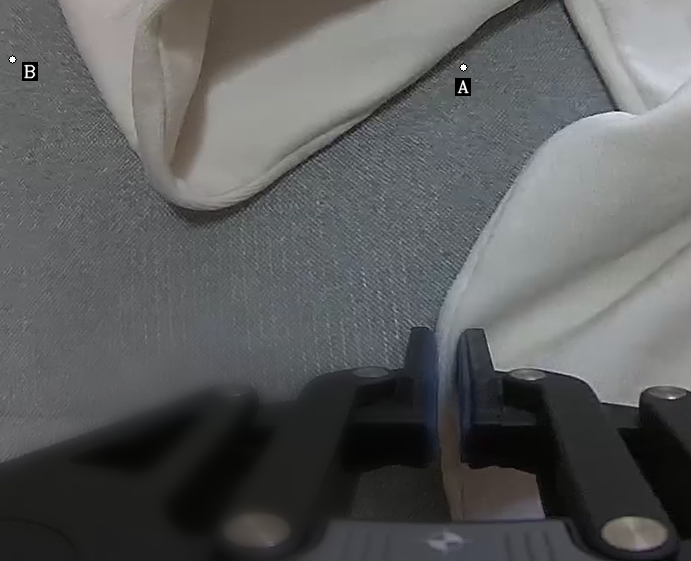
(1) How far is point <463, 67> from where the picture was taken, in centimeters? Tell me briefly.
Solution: Somewhere near 21.1 cm.
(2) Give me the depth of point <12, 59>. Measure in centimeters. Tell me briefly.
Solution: 21.2 cm.
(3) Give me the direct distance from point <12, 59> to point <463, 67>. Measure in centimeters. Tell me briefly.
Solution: 17.0 cm or so.
